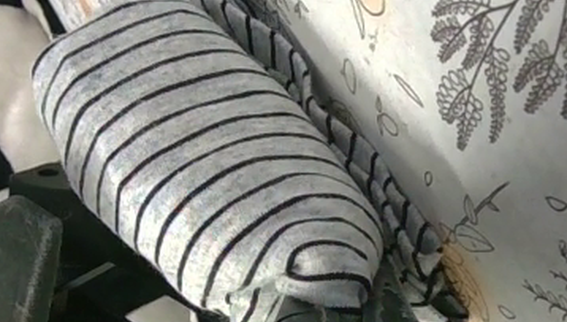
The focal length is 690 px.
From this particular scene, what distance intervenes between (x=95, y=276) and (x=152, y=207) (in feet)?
0.39

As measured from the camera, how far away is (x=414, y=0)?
107 millimetres

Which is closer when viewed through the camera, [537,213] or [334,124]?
[537,213]

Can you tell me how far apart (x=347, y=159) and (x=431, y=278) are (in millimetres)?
32

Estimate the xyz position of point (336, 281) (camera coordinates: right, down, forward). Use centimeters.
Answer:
(1.0, 2.2, 12.1)

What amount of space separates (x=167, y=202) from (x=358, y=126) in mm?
44

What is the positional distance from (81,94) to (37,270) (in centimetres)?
3.9

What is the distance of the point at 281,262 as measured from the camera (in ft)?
0.41

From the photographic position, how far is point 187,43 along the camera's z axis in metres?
0.16

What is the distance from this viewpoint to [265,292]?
0.416 feet

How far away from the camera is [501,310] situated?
0.419 ft

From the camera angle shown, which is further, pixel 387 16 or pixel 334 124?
pixel 334 124

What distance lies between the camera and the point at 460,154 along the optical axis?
0.380 ft

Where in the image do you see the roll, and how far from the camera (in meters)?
(201, 164), 0.137 meters

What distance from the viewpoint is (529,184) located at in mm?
101

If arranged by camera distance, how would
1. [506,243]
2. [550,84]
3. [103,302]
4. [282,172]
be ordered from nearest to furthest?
[550,84] < [506,243] < [282,172] < [103,302]

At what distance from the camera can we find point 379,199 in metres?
0.15

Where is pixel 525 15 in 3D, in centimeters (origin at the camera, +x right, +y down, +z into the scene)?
(3.1, -1.9, 8.5)
